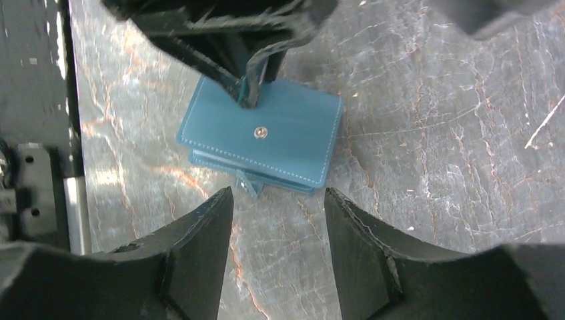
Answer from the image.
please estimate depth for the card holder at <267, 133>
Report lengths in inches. 8 in
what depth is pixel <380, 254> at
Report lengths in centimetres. 7 cm
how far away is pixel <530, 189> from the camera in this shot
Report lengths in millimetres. 252 mm
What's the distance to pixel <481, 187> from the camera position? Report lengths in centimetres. 25 cm
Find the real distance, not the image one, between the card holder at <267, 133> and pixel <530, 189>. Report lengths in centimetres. 24 cm
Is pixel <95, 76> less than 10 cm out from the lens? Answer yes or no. no
